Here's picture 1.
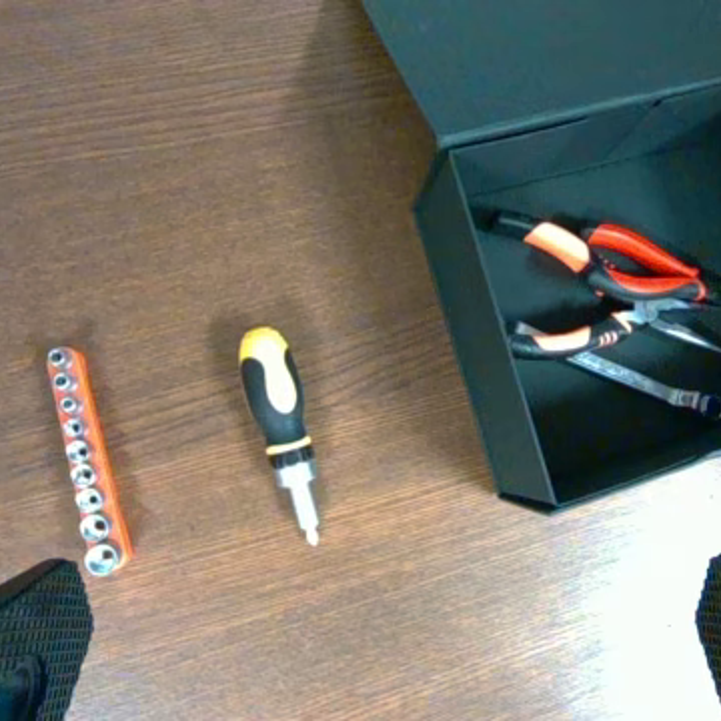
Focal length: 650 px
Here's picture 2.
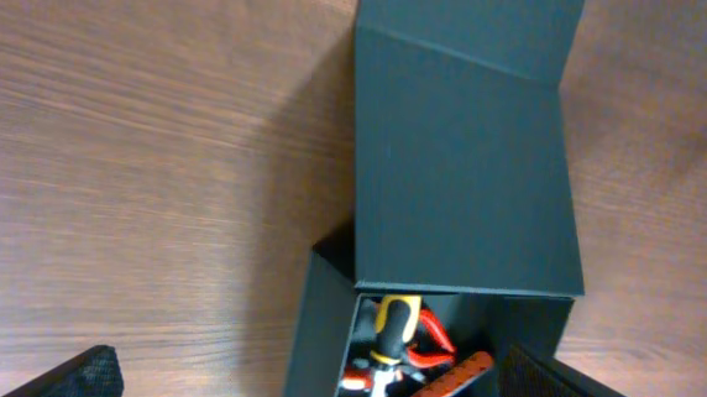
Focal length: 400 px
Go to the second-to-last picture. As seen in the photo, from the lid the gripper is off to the left.
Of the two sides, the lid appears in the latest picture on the right.
